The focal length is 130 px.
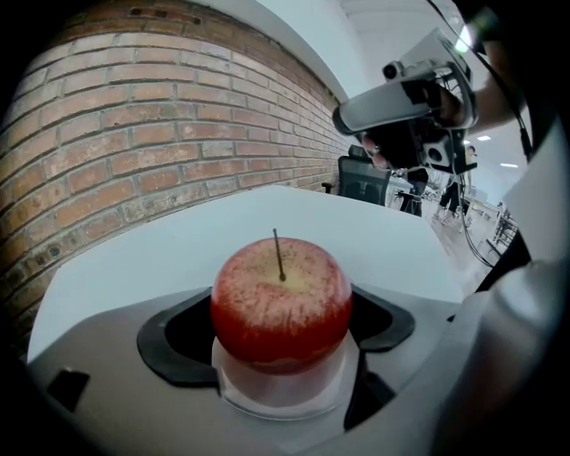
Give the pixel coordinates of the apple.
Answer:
[280, 304]

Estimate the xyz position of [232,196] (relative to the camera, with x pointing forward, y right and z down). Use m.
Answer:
(0.436, -0.180, -0.102)

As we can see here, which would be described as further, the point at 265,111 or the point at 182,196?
the point at 265,111

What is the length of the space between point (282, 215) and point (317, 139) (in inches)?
32.32

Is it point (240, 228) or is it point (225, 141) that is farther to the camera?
point (225, 141)

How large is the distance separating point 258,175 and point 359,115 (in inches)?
19.71

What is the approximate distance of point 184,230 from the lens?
239mm

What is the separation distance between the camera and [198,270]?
15.2 cm

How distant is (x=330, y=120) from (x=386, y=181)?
723 mm

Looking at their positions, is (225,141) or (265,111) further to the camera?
(265,111)

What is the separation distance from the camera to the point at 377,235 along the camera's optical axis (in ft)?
0.729

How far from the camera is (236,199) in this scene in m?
0.401

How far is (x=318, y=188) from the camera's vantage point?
1.058m

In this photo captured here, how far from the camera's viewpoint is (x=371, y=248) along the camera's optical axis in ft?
0.620

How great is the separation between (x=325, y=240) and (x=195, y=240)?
0.224 metres

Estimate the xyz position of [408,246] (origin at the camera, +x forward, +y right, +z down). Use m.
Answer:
(0.189, 0.220, 0.036)

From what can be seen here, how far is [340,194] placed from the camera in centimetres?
121.1

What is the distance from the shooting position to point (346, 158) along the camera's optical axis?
1.150 meters
